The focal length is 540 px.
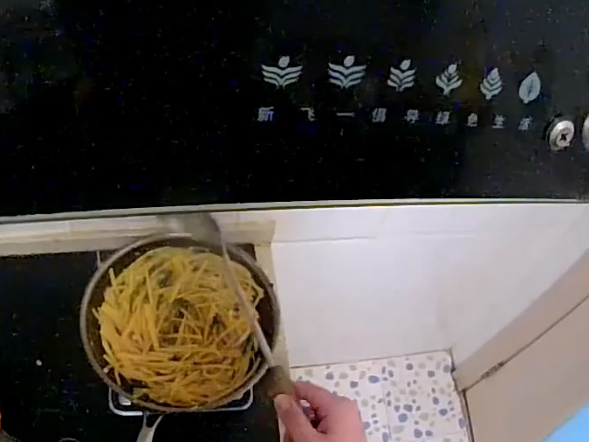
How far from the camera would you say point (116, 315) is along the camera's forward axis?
79.0 cm

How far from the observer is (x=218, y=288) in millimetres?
854

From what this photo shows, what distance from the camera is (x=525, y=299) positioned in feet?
5.098

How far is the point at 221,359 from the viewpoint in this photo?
79.5 centimetres

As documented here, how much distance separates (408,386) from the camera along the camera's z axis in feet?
5.992

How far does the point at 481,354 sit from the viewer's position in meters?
1.821
